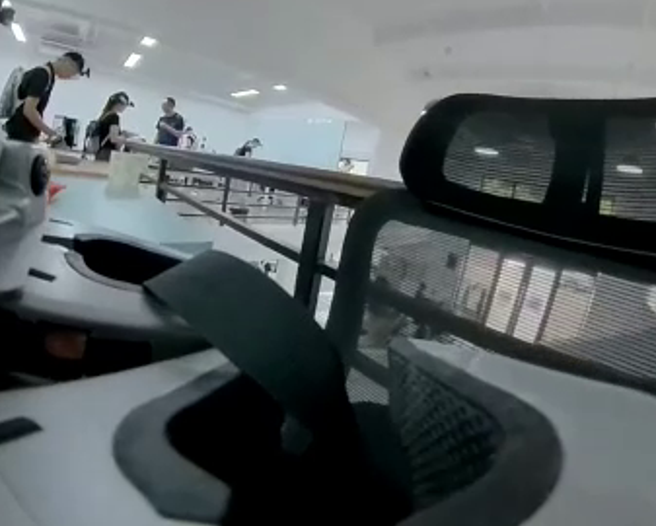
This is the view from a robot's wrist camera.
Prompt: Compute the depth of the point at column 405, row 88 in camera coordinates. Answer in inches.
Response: 173.2 inches

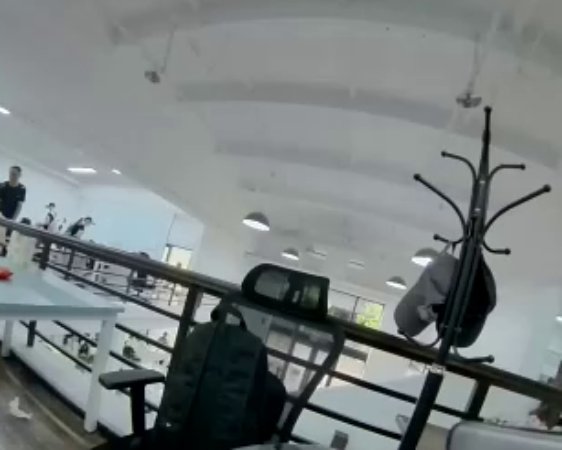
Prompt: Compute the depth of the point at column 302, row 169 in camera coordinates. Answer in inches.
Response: 201.6 inches

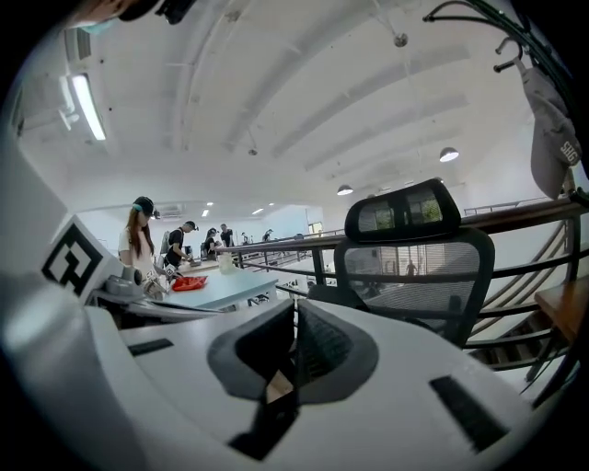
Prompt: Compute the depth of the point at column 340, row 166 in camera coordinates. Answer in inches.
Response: 170.6 inches

